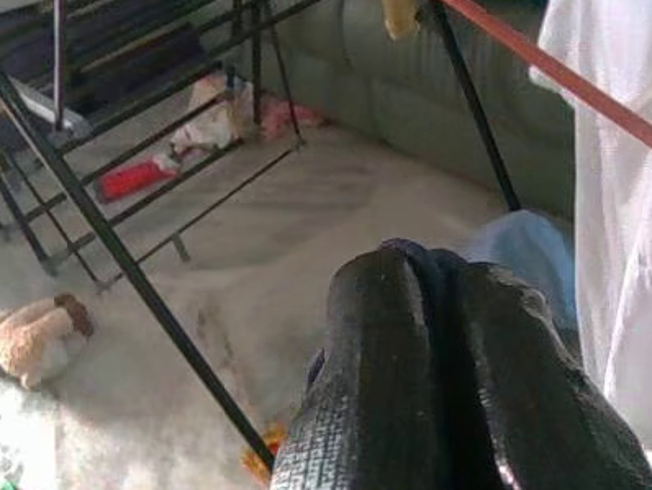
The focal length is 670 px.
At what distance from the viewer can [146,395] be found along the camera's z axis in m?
1.07

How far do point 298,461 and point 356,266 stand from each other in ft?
0.10

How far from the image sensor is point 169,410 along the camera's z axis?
3.423 ft

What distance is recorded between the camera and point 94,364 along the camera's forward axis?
1144mm

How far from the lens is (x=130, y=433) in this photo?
103.0 cm

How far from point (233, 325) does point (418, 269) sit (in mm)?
1086

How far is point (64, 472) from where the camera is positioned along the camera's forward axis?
1.01 meters

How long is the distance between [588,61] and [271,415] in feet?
2.31

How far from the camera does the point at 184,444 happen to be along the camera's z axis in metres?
0.99

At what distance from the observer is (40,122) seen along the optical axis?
714 millimetres

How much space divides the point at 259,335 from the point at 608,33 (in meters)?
0.78

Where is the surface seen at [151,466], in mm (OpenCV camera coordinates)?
(-249, 317, 979)

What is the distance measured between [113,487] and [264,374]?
0.26 meters

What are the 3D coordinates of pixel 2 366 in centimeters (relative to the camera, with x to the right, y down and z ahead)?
(-51.8, 19.5, 111.9)

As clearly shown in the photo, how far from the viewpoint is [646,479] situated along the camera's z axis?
0.06m

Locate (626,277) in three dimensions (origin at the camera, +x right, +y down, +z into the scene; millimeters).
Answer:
(232, 25, 496)

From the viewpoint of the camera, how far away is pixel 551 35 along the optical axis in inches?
20.40
